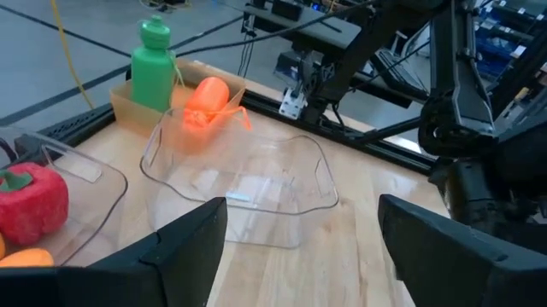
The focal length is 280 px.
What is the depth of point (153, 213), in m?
0.371
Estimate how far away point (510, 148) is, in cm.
25.8
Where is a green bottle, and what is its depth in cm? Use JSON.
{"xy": [152, 65], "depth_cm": 46.7}
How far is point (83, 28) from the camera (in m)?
2.804
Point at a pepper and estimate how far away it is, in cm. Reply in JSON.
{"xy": [32, 186], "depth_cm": 28.0}
